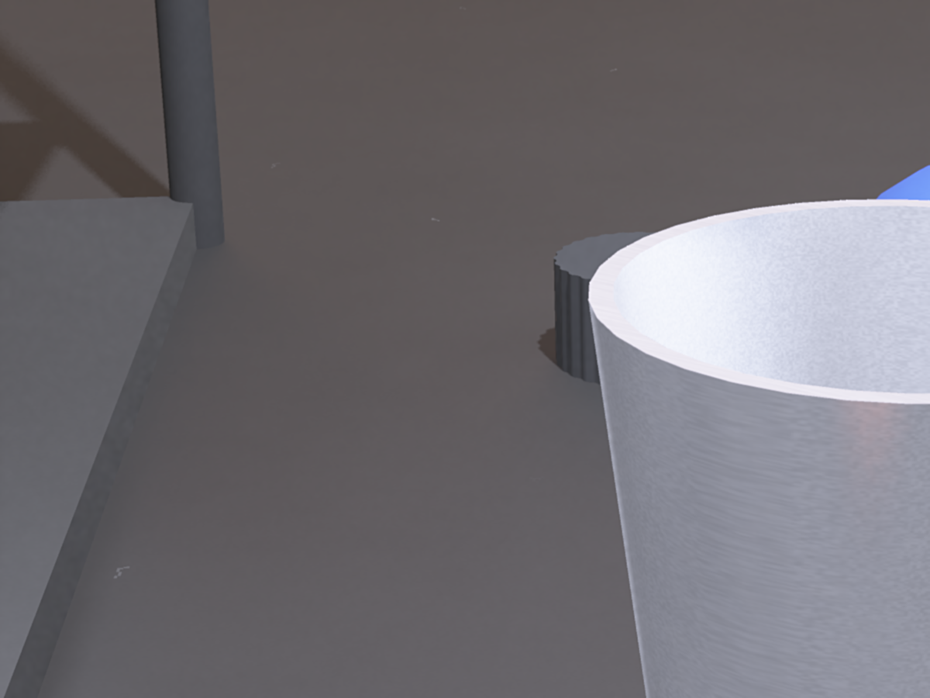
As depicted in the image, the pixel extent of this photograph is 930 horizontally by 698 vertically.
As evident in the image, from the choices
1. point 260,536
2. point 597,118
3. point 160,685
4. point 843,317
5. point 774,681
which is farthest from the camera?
point 597,118

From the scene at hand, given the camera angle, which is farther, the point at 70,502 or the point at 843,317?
the point at 70,502

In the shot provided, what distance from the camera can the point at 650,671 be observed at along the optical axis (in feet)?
0.968

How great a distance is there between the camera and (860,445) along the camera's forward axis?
25.4cm

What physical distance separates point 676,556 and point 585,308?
24.1 centimetres

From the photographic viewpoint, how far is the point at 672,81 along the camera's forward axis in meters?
0.784

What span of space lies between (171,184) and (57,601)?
0.744 feet

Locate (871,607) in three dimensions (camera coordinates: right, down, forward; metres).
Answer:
(0.045, 0.029, 0.263)

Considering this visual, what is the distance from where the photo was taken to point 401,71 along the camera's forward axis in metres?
0.810

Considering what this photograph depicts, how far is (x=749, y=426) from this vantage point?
0.259m

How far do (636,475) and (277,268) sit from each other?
1.100ft

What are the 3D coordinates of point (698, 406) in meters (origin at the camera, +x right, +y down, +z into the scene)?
(0.026, 0.006, 0.263)

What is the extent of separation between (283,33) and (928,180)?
1.596 ft

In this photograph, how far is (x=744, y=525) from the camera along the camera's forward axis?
26.6 cm

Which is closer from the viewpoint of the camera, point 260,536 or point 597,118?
point 260,536

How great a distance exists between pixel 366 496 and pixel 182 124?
17.9 centimetres

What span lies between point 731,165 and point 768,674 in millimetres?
424

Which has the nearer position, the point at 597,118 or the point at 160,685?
the point at 160,685

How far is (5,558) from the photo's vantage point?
41.3 cm

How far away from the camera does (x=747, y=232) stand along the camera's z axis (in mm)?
316

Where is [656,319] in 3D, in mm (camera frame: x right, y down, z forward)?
(25, -4, 307)

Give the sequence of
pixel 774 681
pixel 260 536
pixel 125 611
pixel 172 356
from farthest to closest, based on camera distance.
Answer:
pixel 172 356 > pixel 260 536 > pixel 125 611 > pixel 774 681

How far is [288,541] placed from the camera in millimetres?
447
